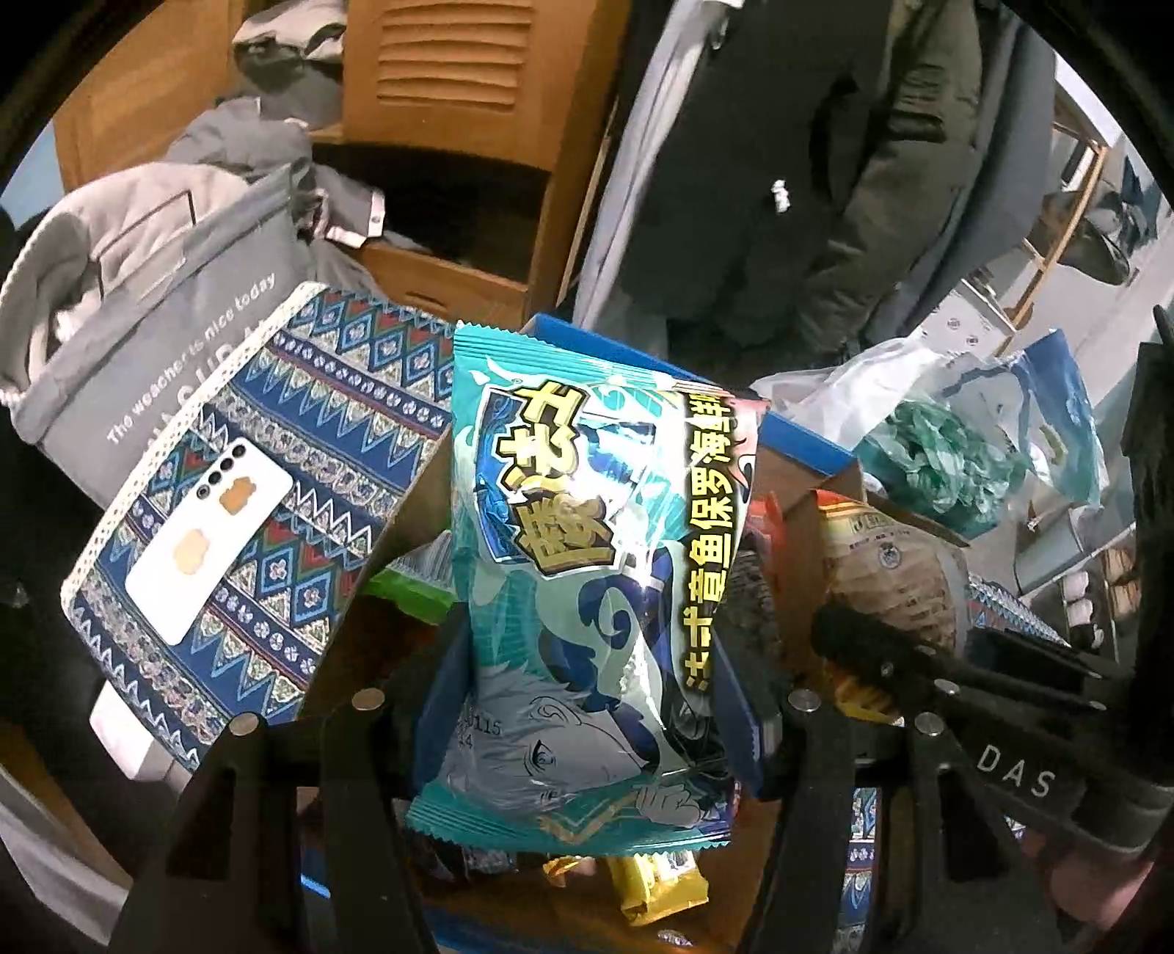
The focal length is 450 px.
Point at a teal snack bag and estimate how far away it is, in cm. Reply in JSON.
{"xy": [599, 580], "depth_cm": 10.8}
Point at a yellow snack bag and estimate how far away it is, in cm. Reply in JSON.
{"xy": [888, 580], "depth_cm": 11.7}
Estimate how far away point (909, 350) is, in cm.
43.4
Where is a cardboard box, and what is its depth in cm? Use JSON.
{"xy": [800, 441], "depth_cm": 26.1}
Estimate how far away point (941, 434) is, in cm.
43.9
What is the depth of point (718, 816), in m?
0.10
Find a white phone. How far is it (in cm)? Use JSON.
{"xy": [206, 544], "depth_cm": 23.8}
